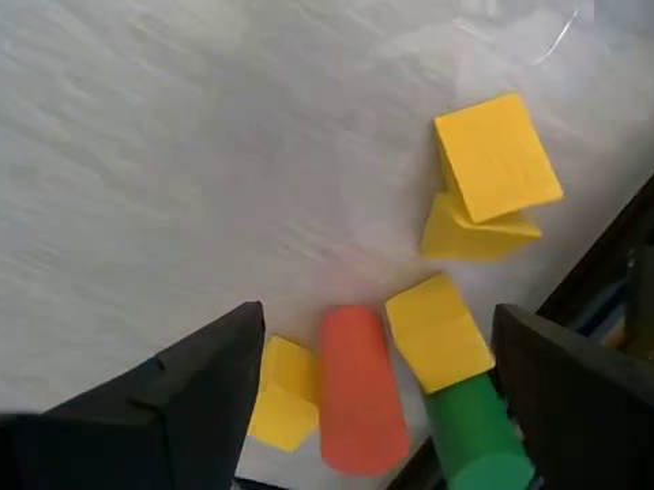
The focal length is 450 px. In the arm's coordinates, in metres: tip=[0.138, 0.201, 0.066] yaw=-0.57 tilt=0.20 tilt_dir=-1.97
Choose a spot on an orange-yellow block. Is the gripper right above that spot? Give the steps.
Orange-yellow block: at (284, 422)
Where the gripper would land: (363, 196)
Gap right in the picture ≈ -0.033 m
Gap up in the picture ≈ -0.085 m
Picture right, in the arm's axes = (cos(yaw), sin(yaw)) = (cos(-0.57), sin(-0.57)) = (0.842, -0.540)
Picture up, in the arm's axes = (-sin(yaw), cos(yaw)) = (0.540, 0.842)
Move = gap right * picture right + gap up * picture up = -0.033 * (0.842, -0.540) + (-0.085) * (0.540, 0.842) = (-0.074, -0.054) m
Goal = tip + move = (0.138, 0.201) + (-0.074, -0.054) = (0.064, 0.147) m
Distance to move = sqrt((-0.074)^2 + (-0.054)^2) = 0.092 m
Lined up (within 0.02 m)? 0.092 >= 0.02, so no
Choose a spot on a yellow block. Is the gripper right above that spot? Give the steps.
Yellow block: at (435, 332)
Where the gripper would land: (363, 196)
Gap right in the picture ≈ 0.027 m
Gap up in the picture ≈ -0.046 m
Picture right, in the arm's axes = (cos(yaw), sin(yaw)) = (cos(-0.57), sin(-0.57)) = (0.842, -0.540)
Picture up, in the arm's axes = (-sin(yaw), cos(yaw)) = (0.540, 0.842)
Move = gap right * picture right + gap up * picture up = 0.027 * (0.842, -0.540) + (-0.046) * (0.540, 0.842) = (-0.002, -0.053) m
Goal = tip + move = (0.138, 0.201) + (-0.002, -0.053) = (0.136, 0.148) m
Distance to move = sqrt((-0.002)^2 + (-0.053)^2) = 0.053 m
Lined up (within 0.02 m)? 0.053 >= 0.02, so no
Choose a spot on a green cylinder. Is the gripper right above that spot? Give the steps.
Green cylinder: at (481, 453)
Where the gripper would land: (363, 196)
Gap right in the picture ≈ 0.038 m
Gap up in the picture ≈ -0.068 m
Picture right, in the arm's axes = (cos(yaw), sin(yaw)) = (cos(-0.57), sin(-0.57)) = (0.842, -0.540)
Picture up, in the arm's axes = (-sin(yaw), cos(yaw)) = (0.540, 0.842)
Move = gap right * picture right + gap up * picture up = 0.038 * (0.842, -0.540) + (-0.068) * (0.540, 0.842) = (-0.005, -0.078) m
Goal = tip + move = (0.138, 0.201) + (-0.005, -0.078) = (0.133, 0.123) m
Distance to move = sqrt((-0.005)^2 + (-0.078)^2) = 0.078 m
Lined up (within 0.02 m)? 0.078 >= 0.02, so no
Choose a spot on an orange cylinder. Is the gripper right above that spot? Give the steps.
Orange cylinder: at (363, 428)
Where the gripper would land: (363, 196)
Gap right in the picture ≈ -0.003 m
Gap up in the picture ≈ -0.060 m
Picture right, in the arm's axes = (cos(yaw), sin(yaw)) = (cos(-0.57), sin(-0.57)) = (0.842, -0.540)
Picture up, in the arm's axes = (-sin(yaw), cos(yaw)) = (0.540, 0.842)
Move = gap right * picture right + gap up * picture up = -0.003 * (0.842, -0.540) + (-0.060) * (0.540, 0.842) = (-0.035, -0.049) m
Goal = tip + move = (0.138, 0.201) + (-0.035, -0.049) = (0.103, 0.152) m
Distance to move = sqrt((-0.035)^2 + (-0.049)^2) = 0.060 m
Lined up (within 0.02 m)? 0.060 >= 0.02, so no
